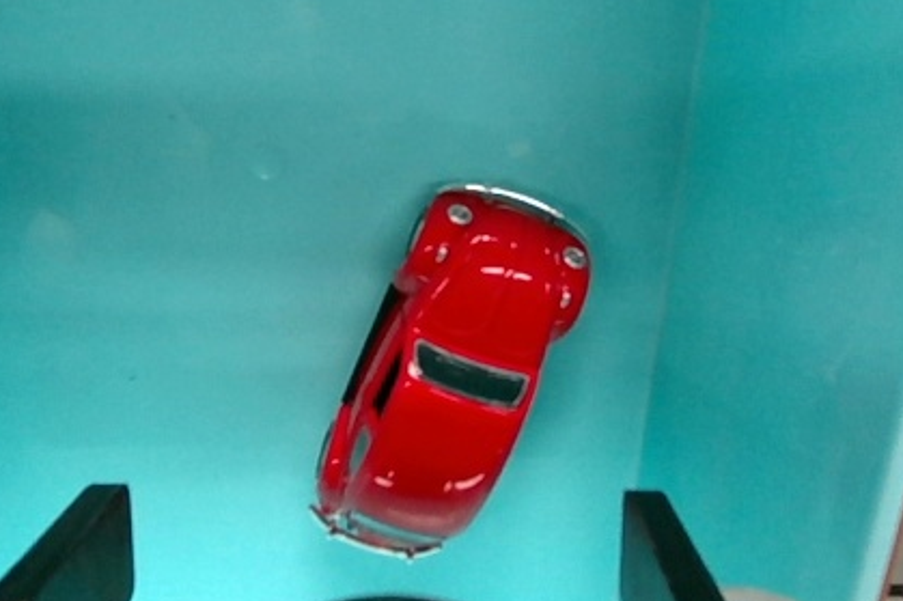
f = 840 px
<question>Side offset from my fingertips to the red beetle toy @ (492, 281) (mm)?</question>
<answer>right by 25</answer>
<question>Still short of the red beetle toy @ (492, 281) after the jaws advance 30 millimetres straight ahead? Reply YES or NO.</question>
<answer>YES.</answer>
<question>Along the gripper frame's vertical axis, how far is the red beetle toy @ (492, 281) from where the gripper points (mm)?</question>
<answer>up by 34</answer>
